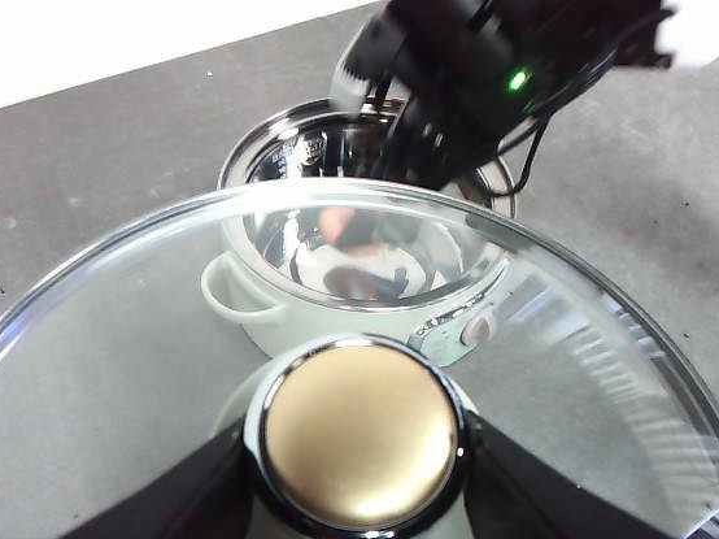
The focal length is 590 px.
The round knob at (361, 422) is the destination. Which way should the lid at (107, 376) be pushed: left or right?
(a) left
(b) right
b
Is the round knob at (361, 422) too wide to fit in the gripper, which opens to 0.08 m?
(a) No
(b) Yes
a
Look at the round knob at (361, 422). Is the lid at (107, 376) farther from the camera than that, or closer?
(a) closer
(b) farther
b
